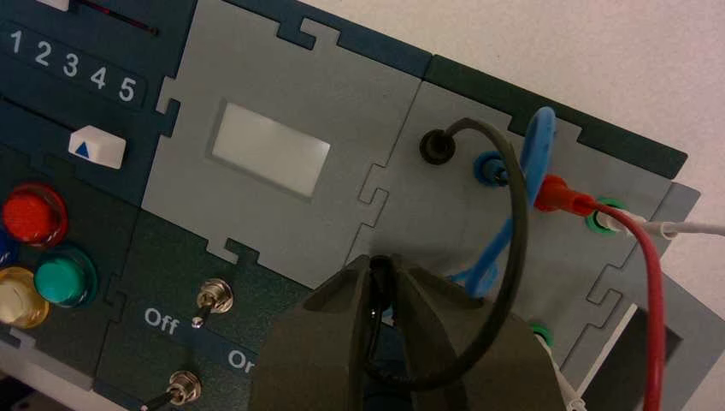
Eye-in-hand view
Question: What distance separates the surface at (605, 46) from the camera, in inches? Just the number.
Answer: 5.1

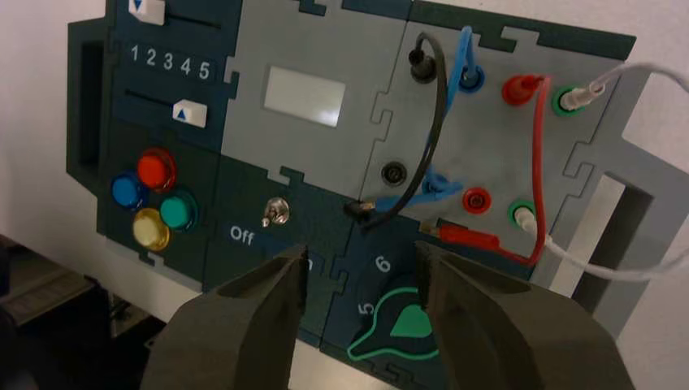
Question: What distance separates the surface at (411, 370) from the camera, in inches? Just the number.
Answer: 8.4

